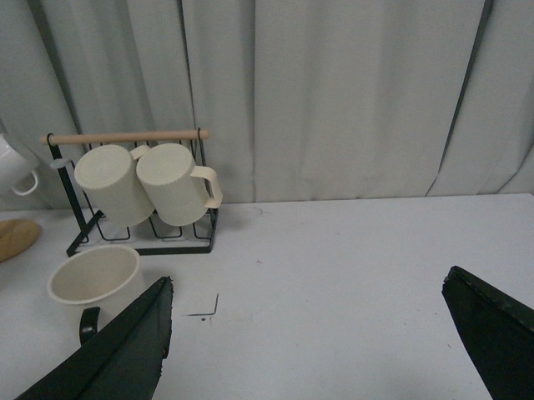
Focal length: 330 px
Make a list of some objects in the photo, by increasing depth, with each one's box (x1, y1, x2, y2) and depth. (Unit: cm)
- white mug: [48, 245, 147, 335], 41.2 cm
- white mug: [74, 144, 154, 227], 41.7 cm
- white mug: [136, 143, 223, 226], 42.3 cm
- white mug: [0, 134, 38, 196], 48.1 cm
- black metal dish rack: [43, 128, 219, 258], 53.8 cm

